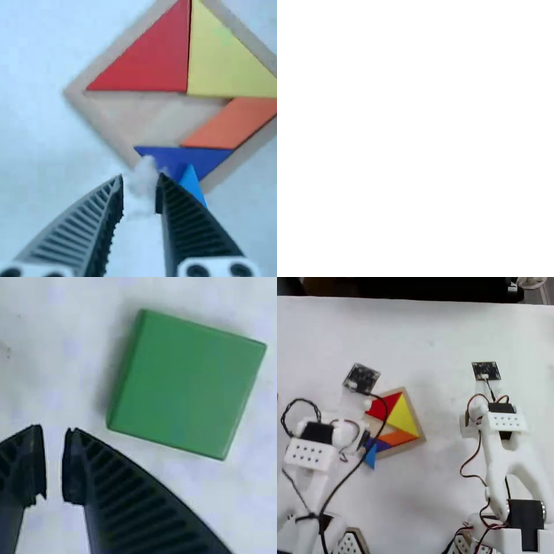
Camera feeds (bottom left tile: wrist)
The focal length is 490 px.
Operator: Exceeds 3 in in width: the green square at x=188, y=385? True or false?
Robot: false
